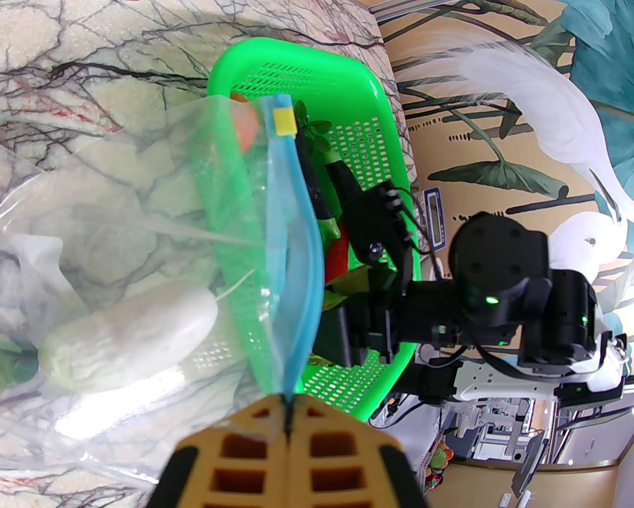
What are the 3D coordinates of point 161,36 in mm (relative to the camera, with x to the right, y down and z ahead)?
(-120, -196, 248)

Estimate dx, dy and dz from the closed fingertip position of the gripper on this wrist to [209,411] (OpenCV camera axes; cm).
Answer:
(-6.9, 11.3, 18.6)

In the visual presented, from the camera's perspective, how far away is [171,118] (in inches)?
10.22

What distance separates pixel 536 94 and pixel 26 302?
2.846 feet

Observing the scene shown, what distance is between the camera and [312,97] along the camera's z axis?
35.4 cm

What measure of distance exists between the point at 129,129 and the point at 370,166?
0.283 m

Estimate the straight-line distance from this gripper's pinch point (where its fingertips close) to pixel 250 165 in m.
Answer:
0.149

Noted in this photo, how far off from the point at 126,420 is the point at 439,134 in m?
0.781

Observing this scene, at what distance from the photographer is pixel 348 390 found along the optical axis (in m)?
0.346

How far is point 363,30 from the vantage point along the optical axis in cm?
55.4

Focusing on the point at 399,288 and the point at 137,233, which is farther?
the point at 399,288

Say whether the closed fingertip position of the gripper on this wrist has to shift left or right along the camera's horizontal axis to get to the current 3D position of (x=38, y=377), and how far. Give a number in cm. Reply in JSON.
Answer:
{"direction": "left", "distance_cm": 17.5}

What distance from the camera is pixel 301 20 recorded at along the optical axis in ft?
1.326

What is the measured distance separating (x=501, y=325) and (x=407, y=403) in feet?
1.798

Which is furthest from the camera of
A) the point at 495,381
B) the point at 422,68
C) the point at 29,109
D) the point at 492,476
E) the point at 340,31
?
the point at 492,476

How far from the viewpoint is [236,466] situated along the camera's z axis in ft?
0.185

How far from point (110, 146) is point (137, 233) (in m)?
0.074

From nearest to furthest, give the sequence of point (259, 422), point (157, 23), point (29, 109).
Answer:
point (259, 422) → point (29, 109) → point (157, 23)

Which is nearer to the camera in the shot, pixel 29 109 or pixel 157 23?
pixel 29 109

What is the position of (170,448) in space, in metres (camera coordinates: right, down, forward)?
(-0.109, 0.189, 0.247)

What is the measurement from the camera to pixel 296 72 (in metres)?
0.269

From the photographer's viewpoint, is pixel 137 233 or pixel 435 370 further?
pixel 435 370

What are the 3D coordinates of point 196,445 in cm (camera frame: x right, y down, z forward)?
(-2.1, 4.5, 6.2)

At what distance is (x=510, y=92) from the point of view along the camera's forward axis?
53.1 cm

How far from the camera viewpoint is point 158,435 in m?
0.240

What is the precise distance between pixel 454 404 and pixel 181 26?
114.5 centimetres

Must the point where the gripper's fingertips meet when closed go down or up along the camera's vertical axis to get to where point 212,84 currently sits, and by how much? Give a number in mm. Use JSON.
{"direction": "up", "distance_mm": 145}
